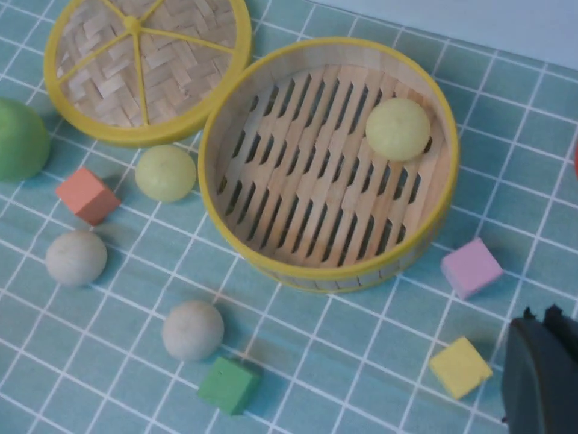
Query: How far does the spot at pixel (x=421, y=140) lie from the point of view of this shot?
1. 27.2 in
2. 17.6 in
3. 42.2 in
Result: 2
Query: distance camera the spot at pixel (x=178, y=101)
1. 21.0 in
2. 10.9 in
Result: 1
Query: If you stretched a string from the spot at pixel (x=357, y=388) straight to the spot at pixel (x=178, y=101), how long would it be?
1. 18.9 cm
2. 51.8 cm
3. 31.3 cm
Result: 3
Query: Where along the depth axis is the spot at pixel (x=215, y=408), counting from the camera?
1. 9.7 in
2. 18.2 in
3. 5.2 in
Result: 2
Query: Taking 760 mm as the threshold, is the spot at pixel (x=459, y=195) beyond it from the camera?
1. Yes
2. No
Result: 2
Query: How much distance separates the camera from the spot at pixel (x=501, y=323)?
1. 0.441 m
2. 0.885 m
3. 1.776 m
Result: 1
